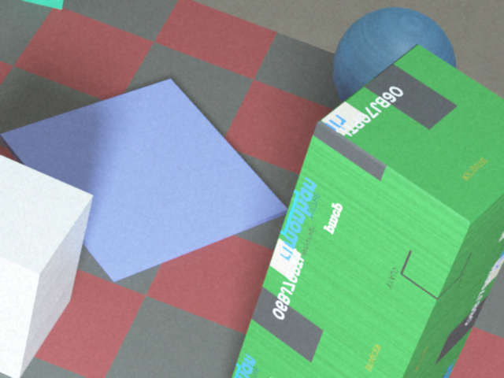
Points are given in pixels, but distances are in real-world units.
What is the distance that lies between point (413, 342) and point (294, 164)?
269mm

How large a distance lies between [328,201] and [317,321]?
0.06 m

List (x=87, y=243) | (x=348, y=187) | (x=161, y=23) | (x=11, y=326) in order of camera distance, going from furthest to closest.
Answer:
(x=161, y=23) → (x=87, y=243) → (x=11, y=326) → (x=348, y=187)

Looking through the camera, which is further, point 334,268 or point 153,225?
point 153,225

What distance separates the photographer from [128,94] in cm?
92.1

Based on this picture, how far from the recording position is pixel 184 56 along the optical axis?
3.144 ft

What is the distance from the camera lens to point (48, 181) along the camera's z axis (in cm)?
76.6

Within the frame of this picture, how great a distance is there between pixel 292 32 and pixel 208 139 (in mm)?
1501

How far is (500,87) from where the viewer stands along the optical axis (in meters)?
2.41

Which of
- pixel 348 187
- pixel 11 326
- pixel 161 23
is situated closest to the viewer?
pixel 348 187

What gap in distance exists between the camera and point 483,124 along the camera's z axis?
652 mm

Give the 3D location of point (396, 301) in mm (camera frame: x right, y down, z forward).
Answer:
(55, 42, 654)

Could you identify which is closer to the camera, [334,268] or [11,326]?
[334,268]

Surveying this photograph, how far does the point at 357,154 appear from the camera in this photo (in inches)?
24.77

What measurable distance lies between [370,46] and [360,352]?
0.879ft

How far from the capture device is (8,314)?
75.1 centimetres

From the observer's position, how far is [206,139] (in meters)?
0.91

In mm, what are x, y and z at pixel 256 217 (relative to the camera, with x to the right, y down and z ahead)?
(2, 15, 877)

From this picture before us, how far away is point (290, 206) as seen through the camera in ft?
2.18

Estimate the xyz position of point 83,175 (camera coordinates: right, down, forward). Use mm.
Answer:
(-85, -7, 871)

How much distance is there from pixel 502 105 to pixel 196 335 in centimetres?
22.2

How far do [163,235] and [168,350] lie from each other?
0.07m

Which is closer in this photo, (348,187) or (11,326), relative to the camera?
(348,187)
